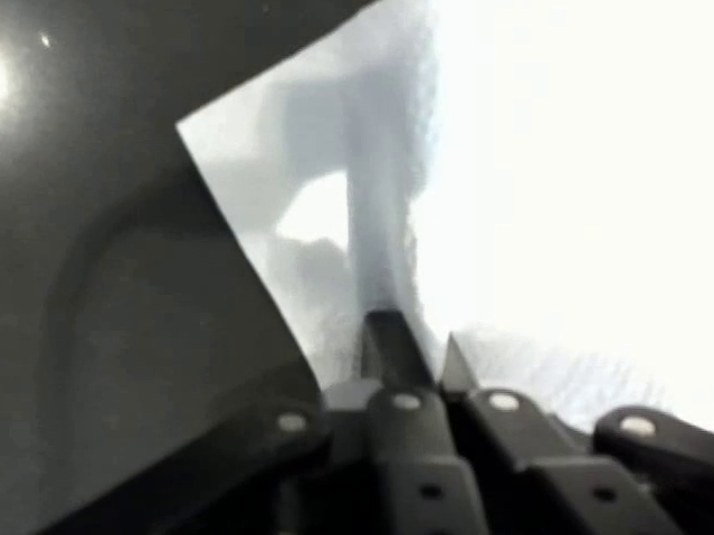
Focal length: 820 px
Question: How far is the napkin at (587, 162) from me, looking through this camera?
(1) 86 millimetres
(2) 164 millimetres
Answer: 2

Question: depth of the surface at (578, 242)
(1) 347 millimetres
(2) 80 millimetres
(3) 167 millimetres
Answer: 3

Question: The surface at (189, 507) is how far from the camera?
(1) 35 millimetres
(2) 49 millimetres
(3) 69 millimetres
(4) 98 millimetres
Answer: 4

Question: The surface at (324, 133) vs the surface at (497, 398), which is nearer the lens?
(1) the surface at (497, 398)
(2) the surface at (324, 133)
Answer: 1

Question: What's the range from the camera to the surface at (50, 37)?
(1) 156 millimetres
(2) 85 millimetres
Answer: 1

